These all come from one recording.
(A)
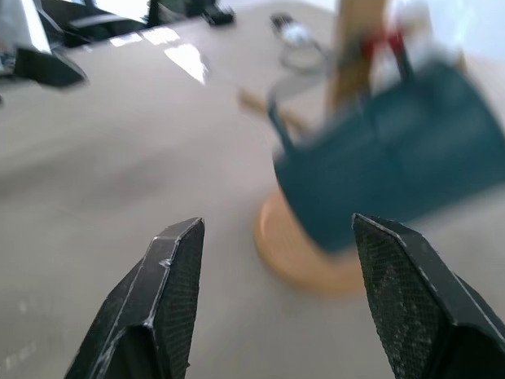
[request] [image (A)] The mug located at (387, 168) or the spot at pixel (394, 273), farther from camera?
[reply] the mug located at (387, 168)
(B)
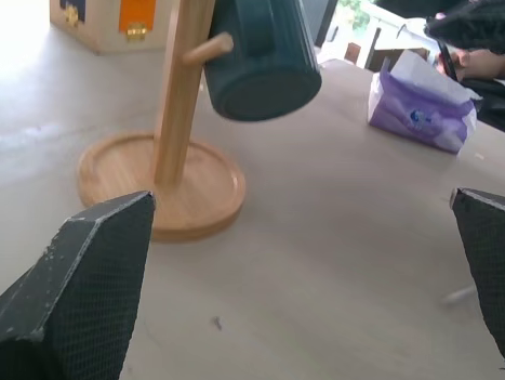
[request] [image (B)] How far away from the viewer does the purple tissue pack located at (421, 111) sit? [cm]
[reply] roughly 49.8 cm
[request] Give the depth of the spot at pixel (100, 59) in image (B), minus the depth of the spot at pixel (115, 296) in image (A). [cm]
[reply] 41.7 cm
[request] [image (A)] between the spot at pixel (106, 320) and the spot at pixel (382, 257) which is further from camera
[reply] the spot at pixel (382, 257)
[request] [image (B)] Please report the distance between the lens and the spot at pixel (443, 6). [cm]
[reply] roughly 33.6 cm
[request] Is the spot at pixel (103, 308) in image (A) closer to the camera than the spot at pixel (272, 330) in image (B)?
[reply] yes
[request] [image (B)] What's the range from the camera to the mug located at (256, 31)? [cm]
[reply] roughly 22.8 cm
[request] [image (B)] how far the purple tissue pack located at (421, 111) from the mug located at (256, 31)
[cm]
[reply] roughly 33.3 cm
